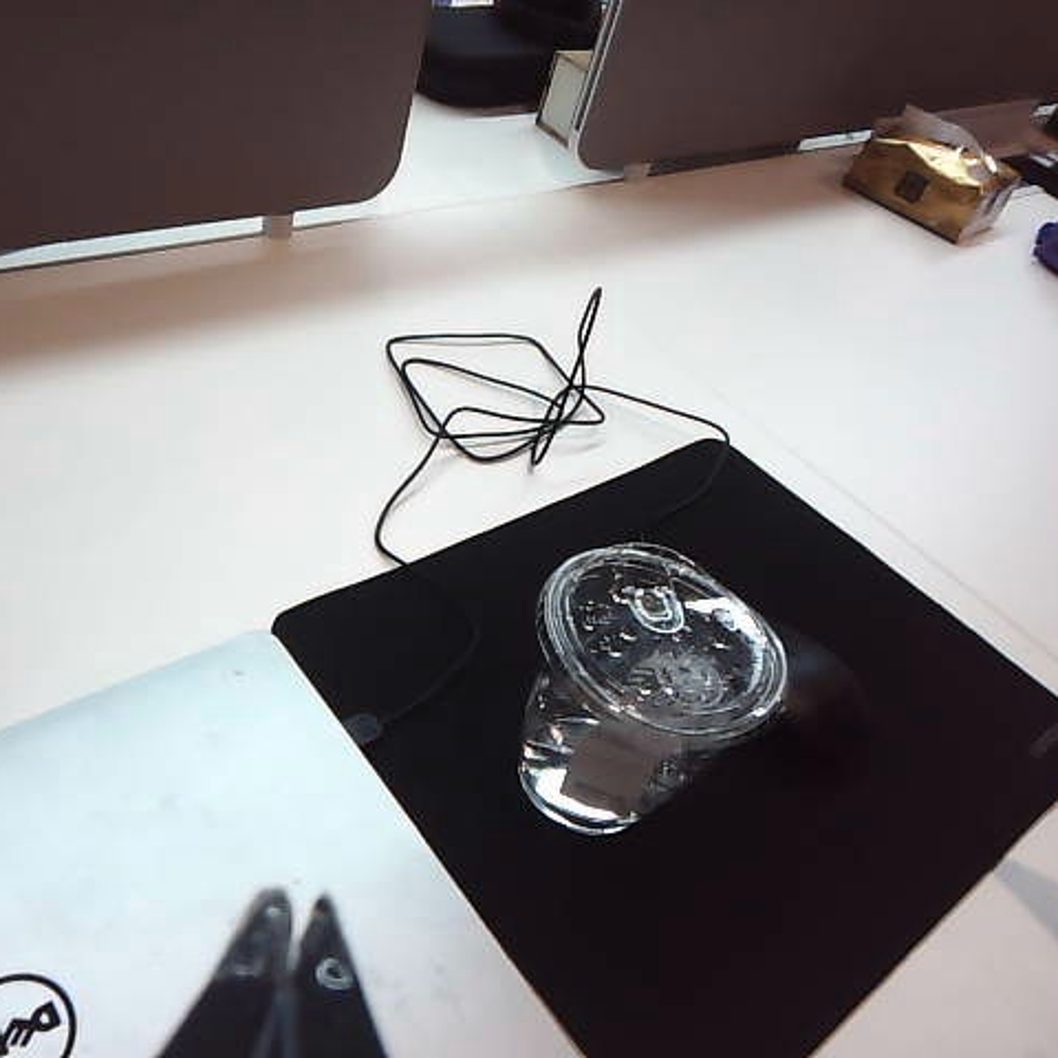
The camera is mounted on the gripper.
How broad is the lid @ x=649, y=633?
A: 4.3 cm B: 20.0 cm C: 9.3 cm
C

